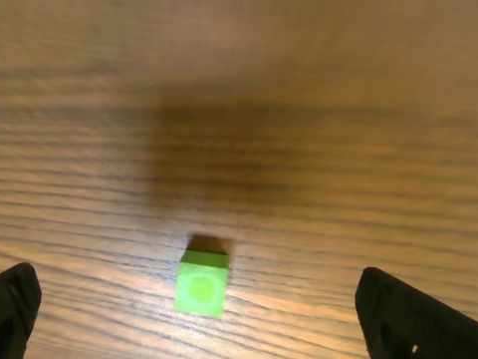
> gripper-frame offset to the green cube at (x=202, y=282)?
0.2 cm to the right, 5.5 cm down, 5.4 cm forward
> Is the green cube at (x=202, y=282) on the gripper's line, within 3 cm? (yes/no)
no
